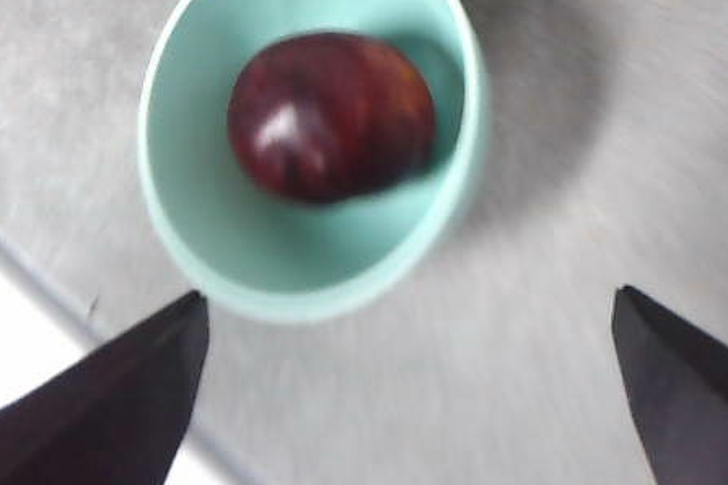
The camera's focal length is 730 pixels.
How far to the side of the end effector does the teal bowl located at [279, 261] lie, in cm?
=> For the fingers to line up with the teal bowl located at [279, 261], the hand should shift 4.4 centimetres left.
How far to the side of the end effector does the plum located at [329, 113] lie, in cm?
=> For the fingers to line up with the plum located at [329, 113], the hand should shift 2.4 centimetres left.
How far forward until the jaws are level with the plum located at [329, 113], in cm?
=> The gripper's remaining advance to be level with the plum located at [329, 113] is 9.4 centimetres.
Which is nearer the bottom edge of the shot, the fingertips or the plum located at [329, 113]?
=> The fingertips are nearer the bottom of the shot than the plum located at [329, 113].
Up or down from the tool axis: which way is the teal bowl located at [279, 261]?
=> In the gripper frame, pointing straight at the teal bowl located at [279, 261] requires the gripper to move down.
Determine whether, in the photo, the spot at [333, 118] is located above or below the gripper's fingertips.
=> The spot at [333, 118] appears above the gripper's fingertips in the photo.
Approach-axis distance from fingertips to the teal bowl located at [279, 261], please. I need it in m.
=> The approach depth from the fingertips to the teal bowl located at [279, 261] is about 0.109 metres.
